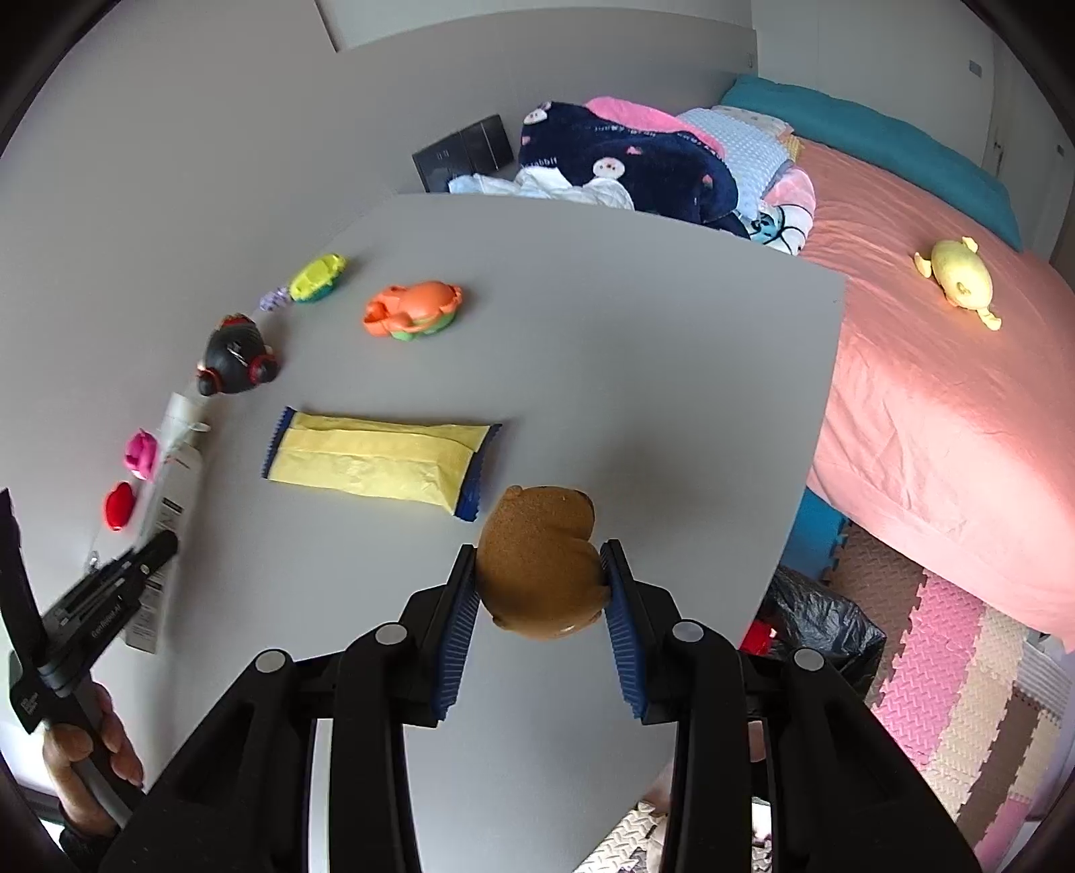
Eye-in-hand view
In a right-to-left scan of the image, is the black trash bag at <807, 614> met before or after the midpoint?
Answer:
before
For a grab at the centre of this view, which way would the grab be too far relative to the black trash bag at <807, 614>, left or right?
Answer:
left
